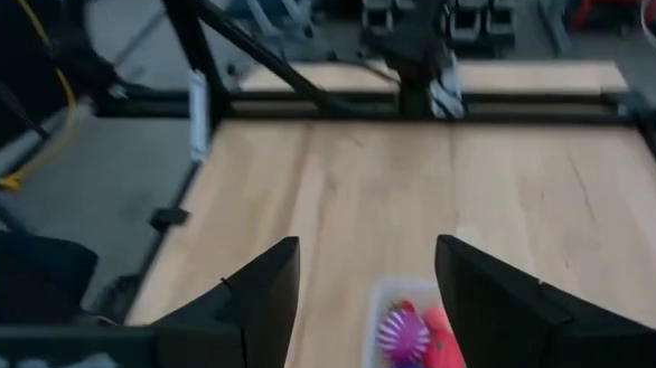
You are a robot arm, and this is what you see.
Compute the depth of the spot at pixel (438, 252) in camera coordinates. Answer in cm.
10.7 cm
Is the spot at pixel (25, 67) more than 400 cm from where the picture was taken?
No
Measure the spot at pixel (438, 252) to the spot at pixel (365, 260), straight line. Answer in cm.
38.3 cm
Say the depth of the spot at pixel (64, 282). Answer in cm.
85.8 cm
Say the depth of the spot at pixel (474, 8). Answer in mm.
1958 mm
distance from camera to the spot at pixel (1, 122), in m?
1.958 m
